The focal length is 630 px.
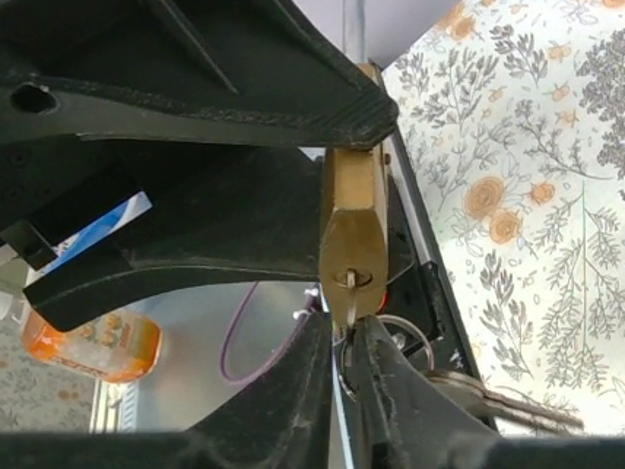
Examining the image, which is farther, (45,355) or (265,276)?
(45,355)

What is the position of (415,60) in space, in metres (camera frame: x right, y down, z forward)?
(0.114, -0.190, 0.688)

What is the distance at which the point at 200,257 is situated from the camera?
20.0 centimetres

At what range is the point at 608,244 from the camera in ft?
1.387

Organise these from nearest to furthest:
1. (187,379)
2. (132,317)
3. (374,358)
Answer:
1. (374,358)
2. (187,379)
3. (132,317)

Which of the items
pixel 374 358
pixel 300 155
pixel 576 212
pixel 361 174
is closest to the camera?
pixel 374 358

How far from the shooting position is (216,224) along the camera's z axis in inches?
8.13

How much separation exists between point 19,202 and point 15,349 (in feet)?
7.614

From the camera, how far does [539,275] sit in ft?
1.484

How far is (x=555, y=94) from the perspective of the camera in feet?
1.696

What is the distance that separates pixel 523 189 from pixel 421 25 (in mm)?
326

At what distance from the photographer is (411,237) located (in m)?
0.571

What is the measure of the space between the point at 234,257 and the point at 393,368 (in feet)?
0.336

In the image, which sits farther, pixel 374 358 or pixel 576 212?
pixel 576 212

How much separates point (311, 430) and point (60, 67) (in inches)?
4.67

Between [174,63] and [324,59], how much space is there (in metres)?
0.036

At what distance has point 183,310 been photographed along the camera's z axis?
834 millimetres

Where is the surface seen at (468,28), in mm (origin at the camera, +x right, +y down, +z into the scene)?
(161, -212, 645)

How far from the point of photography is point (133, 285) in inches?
8.16

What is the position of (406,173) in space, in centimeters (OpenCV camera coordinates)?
(9.3, -6.0, 61.4)

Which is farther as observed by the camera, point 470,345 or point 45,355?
point 45,355

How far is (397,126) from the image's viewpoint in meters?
0.661

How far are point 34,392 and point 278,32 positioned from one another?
2.346 metres
